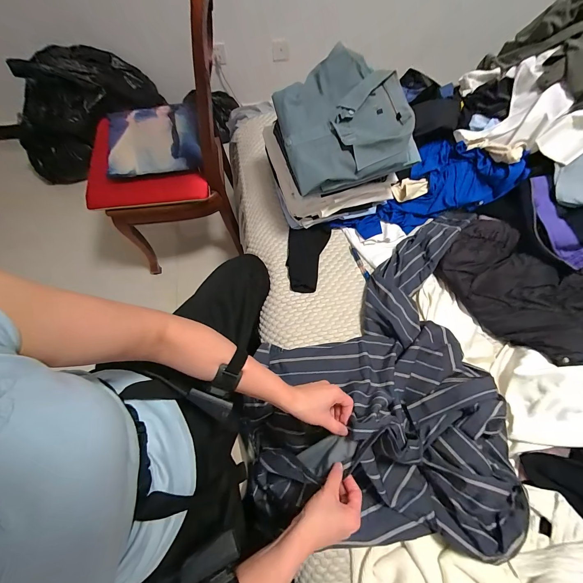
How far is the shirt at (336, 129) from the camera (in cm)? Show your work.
Opposite edges: (337, 43), (386, 175)
Actual span ≈ 32.7 cm
Span in pixels = √((386 - 337)² + (175 - 43)²) = 141 px
Focal length ≈ 280 px
Distance = focal length × actual span / span in pixels = 280 × 32.7 / 141 = 64.9 cm
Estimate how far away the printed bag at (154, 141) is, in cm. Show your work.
Opposite edges: (108, 141), (198, 141)
Actual span ≈ 29.3 cm
Span in pixels = 198 - 108 = 90 px
Distance = focal length × actual span / span in pixels = 280 × 29.3 / 90 = 91.2 cm
